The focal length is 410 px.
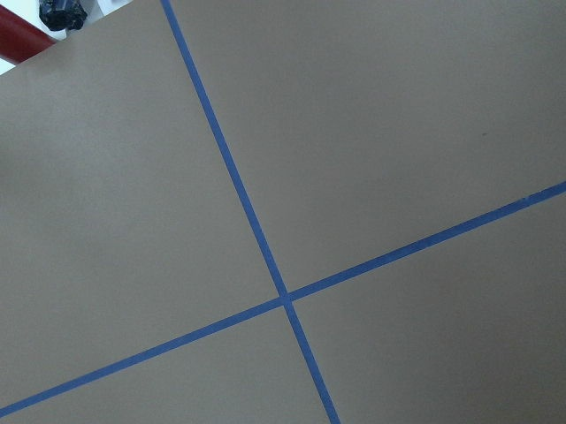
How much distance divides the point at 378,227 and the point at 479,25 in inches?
9.17

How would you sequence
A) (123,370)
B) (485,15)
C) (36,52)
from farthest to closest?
(36,52) → (123,370) → (485,15)

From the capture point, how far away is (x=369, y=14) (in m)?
0.442

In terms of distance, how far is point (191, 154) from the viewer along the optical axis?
18.58 inches

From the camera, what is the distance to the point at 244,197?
460 mm

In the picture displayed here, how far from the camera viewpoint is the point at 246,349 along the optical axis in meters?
0.454

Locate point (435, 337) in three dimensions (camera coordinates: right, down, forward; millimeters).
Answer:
(156, 126, 421)

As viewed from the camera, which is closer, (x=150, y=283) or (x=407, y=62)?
(x=407, y=62)

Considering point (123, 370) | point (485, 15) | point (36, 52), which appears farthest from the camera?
point (36, 52)

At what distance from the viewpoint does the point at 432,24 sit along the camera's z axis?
1.413 feet

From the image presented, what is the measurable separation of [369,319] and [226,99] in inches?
11.35

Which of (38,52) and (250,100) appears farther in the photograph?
(38,52)

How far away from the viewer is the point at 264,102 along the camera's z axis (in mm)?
459

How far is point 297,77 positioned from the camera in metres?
0.454

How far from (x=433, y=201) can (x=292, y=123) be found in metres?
0.172

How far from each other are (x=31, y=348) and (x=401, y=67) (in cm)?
54.1

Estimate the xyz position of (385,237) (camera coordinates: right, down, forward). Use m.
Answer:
(0.107, 0.024, 0.432)

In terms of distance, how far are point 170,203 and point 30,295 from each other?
8.37 inches

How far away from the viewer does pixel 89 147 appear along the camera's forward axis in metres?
0.494

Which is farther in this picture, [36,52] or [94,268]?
[36,52]

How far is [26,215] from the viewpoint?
50.6 centimetres

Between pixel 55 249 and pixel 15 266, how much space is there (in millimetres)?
59

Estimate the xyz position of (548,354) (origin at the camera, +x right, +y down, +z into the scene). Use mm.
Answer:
(261, 138, 402)
